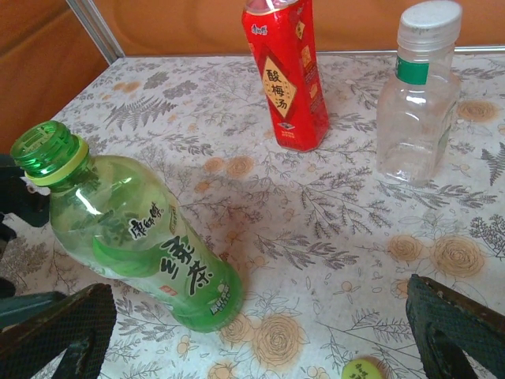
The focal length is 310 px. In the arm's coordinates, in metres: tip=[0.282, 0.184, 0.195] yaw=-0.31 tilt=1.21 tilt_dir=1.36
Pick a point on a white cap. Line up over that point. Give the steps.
White cap: pixel (428, 22)
Going straight down, the gripper lands: below the picture
Offset right in the picture ≈ 0.119 m
Offset up in the picture ≈ 0.187 m
Picture right, in the arm's axes = (cos(yaw), sin(yaw)) = (cos(-0.31), sin(-0.31)) = (0.952, -0.305)
Picture up, in the arm's axes = (-sin(yaw), cos(yaw)) = (0.305, 0.952)
Move = offset right · picture right + offset up · picture up = 0.119 · (0.952, -0.305) + 0.187 · (0.305, 0.952) = (0.170, 0.142) m
New position = tip + move = (0.282, 0.184) + (0.170, 0.142) = (0.452, 0.326) m
Distance to move = √(0.170² + 0.142²) = 0.222 m
Lined up before moving (within 0.02 m)? 0.222 ≥ 0.02, so no
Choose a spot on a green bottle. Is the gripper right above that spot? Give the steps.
Green bottle: pixel (135, 238)
Going straight down, the gripper lands: below the picture
Offset right in the picture ≈ -0.080 m
Offset up in the picture ≈ 0.055 m
Picture right, in the arm's axes = (cos(yaw), sin(yaw)) = (cos(-0.31), sin(-0.31)) = (0.952, -0.305)
Picture up, in the arm's axes = (-sin(yaw), cos(yaw)) = (0.305, 0.952)
Move = offset right · picture right + offset up · picture up = -0.080 · (0.952, -0.305) + 0.055 · (0.305, 0.952) = (-0.059, 0.077) m
New position = tip + move = (0.282, 0.184) + (-0.059, 0.077) = (0.223, 0.261) m
Distance to move = √((-0.059)² + 0.077²) = 0.097 m
Lined up (within 0.02 m)? 0.097 ≥ 0.02, so no
